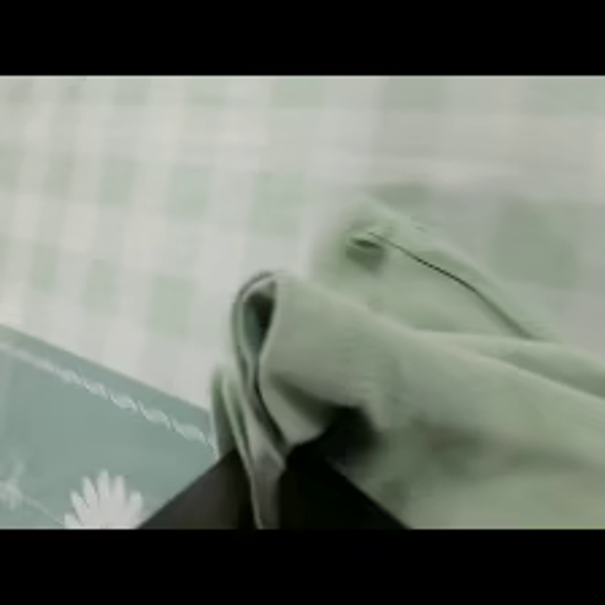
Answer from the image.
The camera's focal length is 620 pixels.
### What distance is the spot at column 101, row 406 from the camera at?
Roughly 0.483 m

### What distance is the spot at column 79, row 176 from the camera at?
Roughly 0.517 m

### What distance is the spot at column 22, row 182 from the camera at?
Roughly 0.570 m

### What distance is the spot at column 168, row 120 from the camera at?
Roughly 0.449 m

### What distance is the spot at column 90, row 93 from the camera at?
Roughly 0.513 m

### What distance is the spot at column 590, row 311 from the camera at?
Roughly 0.273 m

